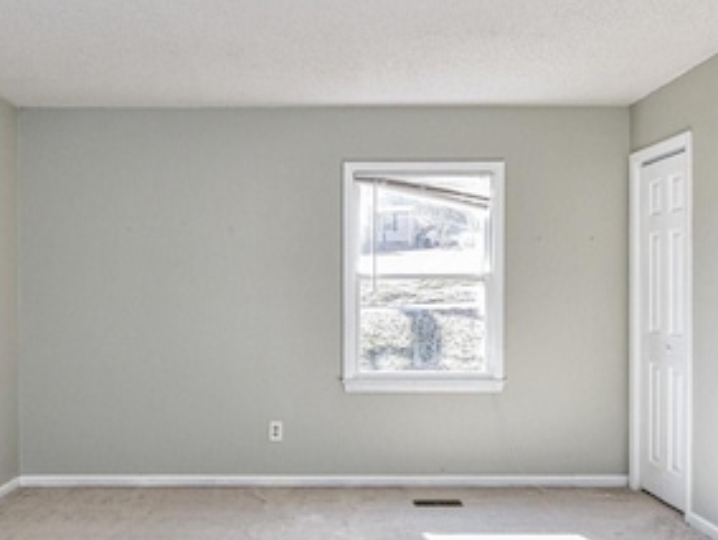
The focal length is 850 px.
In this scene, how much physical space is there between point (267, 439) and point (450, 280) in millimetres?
1604

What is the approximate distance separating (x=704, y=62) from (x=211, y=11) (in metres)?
2.62

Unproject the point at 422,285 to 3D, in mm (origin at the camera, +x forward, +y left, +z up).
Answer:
(5664, -405, -109)

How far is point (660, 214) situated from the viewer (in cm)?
525

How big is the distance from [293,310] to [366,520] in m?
1.51

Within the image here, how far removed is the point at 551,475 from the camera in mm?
5584

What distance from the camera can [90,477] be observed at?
17.7 feet

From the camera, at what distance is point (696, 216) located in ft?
15.5

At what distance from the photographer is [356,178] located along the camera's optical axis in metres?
5.62

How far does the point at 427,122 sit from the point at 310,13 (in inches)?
80.8

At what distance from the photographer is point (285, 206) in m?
5.55

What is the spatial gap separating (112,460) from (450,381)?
2285 millimetres

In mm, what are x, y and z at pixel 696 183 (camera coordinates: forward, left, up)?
(4717, -1777, 448)

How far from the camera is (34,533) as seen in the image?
428 centimetres

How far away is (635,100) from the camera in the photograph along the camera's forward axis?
218 inches

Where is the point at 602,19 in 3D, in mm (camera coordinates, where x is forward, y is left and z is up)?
(3884, -1050, 1091)

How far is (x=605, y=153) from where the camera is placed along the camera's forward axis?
5.67 meters

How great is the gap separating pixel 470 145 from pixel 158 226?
6.88ft
